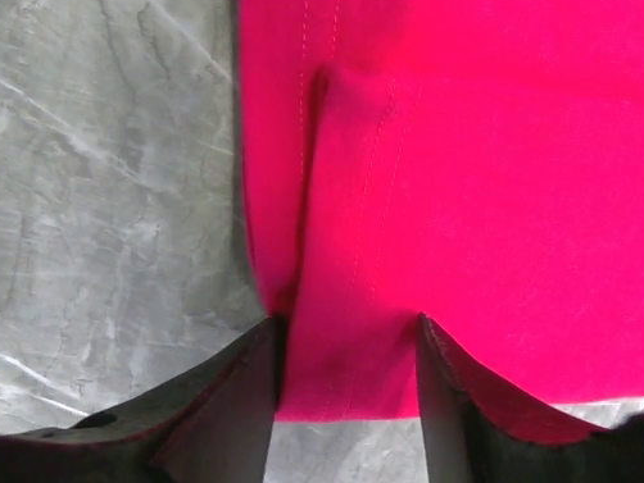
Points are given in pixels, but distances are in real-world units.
Q: Give an estimate of the distance between point (545, 283) and point (141, 267). No need to be exact.
A: ~5 inches
Q: Compute the depth of point (270, 288) in camera coordinates. No need to be exact.
A: ~6 inches
Q: How far into the scene is point (8, 318), counting from the camera? No need to be exact.
A: ~6 inches
Q: Does point (105, 103) lie beyond 10 inches of the camera? Write 1 for yes and 0 for no.
A: 0
